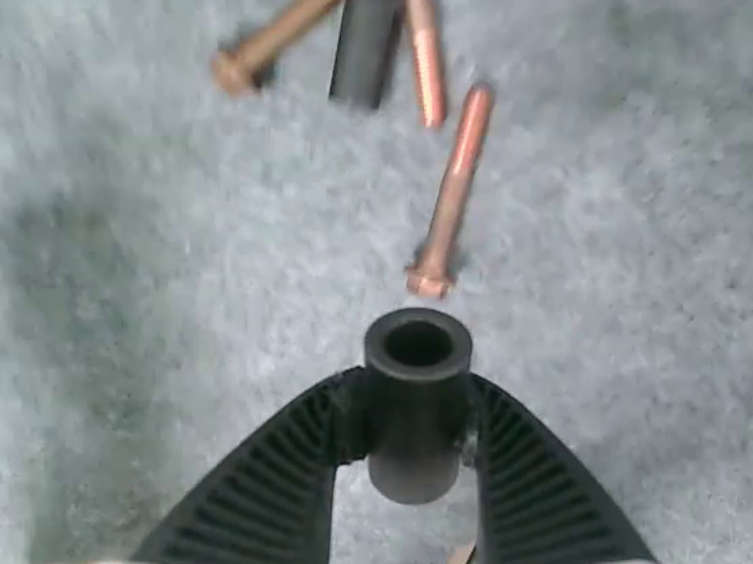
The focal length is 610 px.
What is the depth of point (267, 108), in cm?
22.6
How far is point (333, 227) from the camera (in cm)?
23.7
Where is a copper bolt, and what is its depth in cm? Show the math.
Position in the image: (427, 277)
Edges: (425, 297), (472, 87)
Apparent span = √((472 − 425)² + (297 − 87)²) = 215 px
True span ≈ 7.6 cm
Depth = focal length × true span / apparent span = 610 × 7.6 / 215 = 21.6 cm
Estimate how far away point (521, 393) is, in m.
0.249
